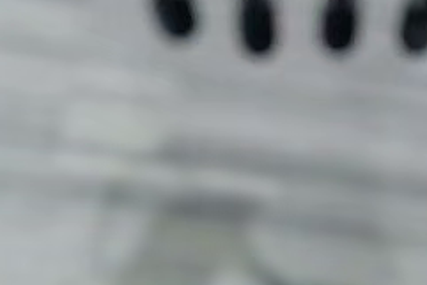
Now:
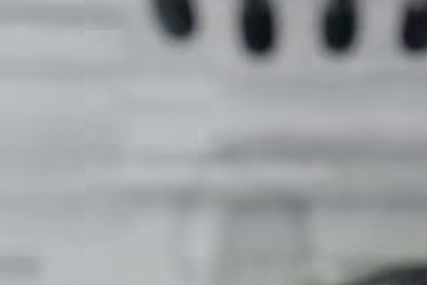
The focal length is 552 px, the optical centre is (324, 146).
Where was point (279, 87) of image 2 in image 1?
[240, 98]
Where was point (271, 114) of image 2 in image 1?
[228, 123]
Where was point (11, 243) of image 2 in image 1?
out of view
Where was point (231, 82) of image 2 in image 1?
[191, 84]
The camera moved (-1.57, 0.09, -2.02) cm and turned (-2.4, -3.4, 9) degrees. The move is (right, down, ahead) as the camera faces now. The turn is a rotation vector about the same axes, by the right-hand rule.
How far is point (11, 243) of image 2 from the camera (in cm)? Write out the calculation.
In image 1: out of view, so can't triangulate
Depth by eye ≈ 63.4 cm
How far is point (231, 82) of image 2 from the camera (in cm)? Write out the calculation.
In image 1: (191, 84)
Lens distortion: small
Without the rotation = (191, 84) rotated by (2.4, 3.4, -9) degrees = (215, 80)
Disparity in x = 215 − 231 = -16 px
Pixels from centre = 215 − 324 = -109 px
Depth = (focal length × move right − pixels from centre × move ahead) / disparity = (552 × (-1.57) − (-109) × (-2.02)) / (-16) = (-866.64 − 220.18) / (-16) = -1086.82 / (-16) = 67.9 cm
